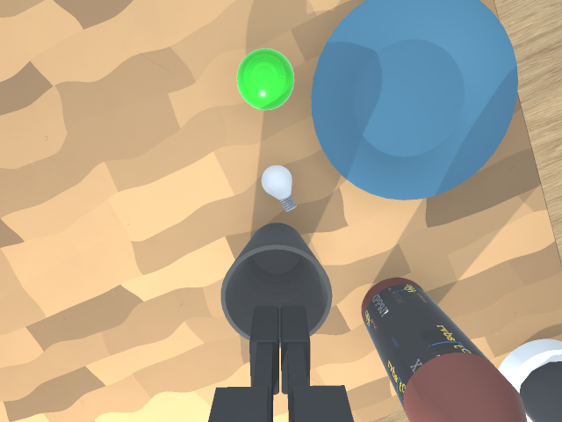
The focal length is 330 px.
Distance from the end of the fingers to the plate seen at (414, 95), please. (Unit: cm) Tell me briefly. The plate seen at (414, 95) lies roughly 22.5 centimeters from the fingertips.
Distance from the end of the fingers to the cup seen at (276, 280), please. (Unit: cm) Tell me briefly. The cup seen at (276, 280) lies roughly 14.9 centimeters from the fingertips.
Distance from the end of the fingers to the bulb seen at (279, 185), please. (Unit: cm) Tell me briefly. The bulb seen at (279, 185) lies roughly 14.0 centimeters from the fingertips.
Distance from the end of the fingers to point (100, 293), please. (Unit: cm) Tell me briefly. Point (100, 293) lies roughly 24.2 centimeters from the fingertips.
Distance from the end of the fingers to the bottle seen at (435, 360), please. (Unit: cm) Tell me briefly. The bottle seen at (435, 360) lies roughly 11.9 centimeters from the fingertips.
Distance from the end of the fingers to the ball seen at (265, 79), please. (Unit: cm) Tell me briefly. The ball seen at (265, 79) lies roughly 16.9 centimeters from the fingertips.
